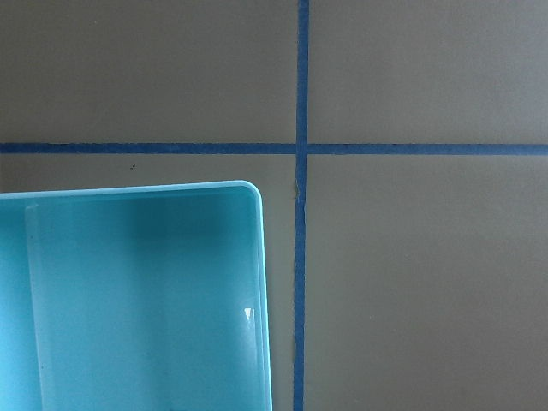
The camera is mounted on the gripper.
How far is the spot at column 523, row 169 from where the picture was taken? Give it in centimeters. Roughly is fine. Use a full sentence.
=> The distance between the lens and the spot at column 523, row 169 is 38cm.
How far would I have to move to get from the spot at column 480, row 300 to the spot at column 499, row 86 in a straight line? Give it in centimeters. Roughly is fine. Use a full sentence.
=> The spot at column 499, row 86 lies at a distance from the spot at column 480, row 300 of about 21cm.
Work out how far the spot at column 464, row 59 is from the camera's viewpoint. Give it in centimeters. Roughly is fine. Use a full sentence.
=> The estimated depth of the spot at column 464, row 59 from the camera is 37cm.
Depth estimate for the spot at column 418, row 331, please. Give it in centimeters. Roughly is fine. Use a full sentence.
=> Seen from the camera, the spot at column 418, row 331 lies at a depth of 39cm.
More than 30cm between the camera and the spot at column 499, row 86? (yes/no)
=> Yes.
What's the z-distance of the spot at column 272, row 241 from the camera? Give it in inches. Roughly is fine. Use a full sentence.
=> The spot at column 272, row 241 lies at roughly 15in from the camera.
